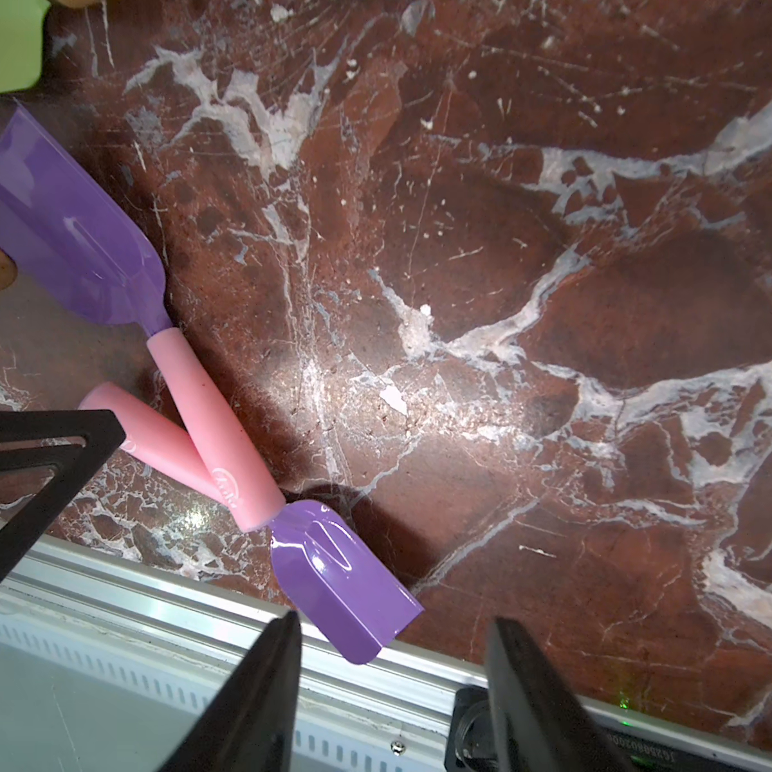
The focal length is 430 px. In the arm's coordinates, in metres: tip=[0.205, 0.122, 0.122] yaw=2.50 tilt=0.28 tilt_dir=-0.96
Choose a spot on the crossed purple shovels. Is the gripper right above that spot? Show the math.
Crossed purple shovels: pixel (216, 468)
Spot straight below the gripper: (461, 408)
Offset right in the picture ≈ -0.114 m
Offset up in the picture ≈ -0.030 m
Picture right, in the arm's axes = (cos(yaw), sin(yaw)) = (cos(2.50), sin(2.50)) = (-0.801, 0.598)
Picture up, in the arm's axes = (-sin(yaw), cos(yaw)) = (-0.598, -0.801)
Move = offset right * picture right + offset up * picture up = -0.114 * (-0.801, 0.598) + (-0.030) * (-0.598, -0.801) = (0.109, -0.044) m
Target = tip + move = (0.205, 0.122) + (0.109, -0.044) = (0.314, 0.078) m
Length of the move = sqrt(0.109^2 + (-0.044)^2) = 0.118 m
Lined up (within 0.02 m)? 0.118 >= 0.02, so no
